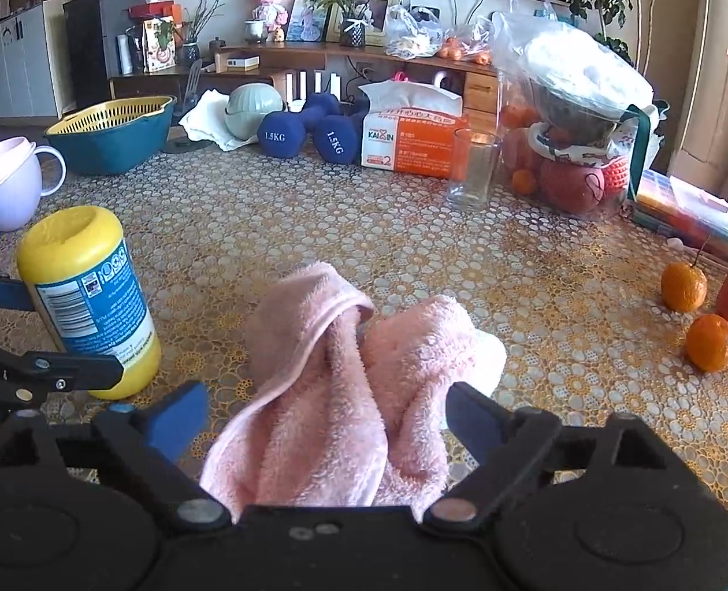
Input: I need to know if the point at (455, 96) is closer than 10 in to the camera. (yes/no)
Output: No
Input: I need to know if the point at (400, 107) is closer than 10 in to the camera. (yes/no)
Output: No
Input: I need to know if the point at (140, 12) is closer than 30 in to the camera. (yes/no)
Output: No
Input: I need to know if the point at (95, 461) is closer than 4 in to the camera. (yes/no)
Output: Yes
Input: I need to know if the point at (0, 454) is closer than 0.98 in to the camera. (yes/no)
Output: No
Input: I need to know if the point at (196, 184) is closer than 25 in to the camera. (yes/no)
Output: Yes
